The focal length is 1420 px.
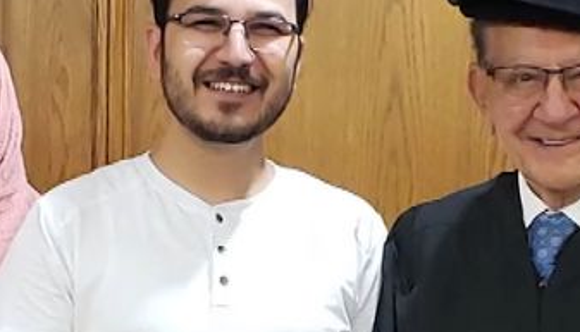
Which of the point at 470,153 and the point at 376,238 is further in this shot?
the point at 470,153

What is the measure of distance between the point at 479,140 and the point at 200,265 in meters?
0.88

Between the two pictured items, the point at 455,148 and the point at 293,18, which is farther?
the point at 455,148

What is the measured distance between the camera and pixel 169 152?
196 cm

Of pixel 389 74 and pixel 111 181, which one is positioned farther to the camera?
pixel 389 74

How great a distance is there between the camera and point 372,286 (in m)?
1.97

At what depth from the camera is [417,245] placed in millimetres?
1857

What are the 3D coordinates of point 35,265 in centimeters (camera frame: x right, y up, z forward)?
(-34, -13, 187)

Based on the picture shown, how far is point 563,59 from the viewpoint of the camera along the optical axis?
1670mm

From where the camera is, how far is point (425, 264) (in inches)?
71.8

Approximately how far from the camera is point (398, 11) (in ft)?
8.54

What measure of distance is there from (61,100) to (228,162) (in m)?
0.82

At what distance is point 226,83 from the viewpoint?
1.89m

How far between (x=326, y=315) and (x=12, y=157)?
1.75 ft

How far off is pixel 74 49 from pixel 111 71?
0.08m

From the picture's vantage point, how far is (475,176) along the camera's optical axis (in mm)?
2597

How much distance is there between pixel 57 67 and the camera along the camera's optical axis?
2668mm

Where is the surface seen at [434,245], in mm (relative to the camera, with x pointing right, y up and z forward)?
(187, -102, 1830)

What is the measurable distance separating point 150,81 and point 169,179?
0.75 metres

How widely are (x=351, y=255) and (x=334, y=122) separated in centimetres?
69

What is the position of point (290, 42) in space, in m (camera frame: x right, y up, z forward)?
(0.00, 0.17, 1.92)
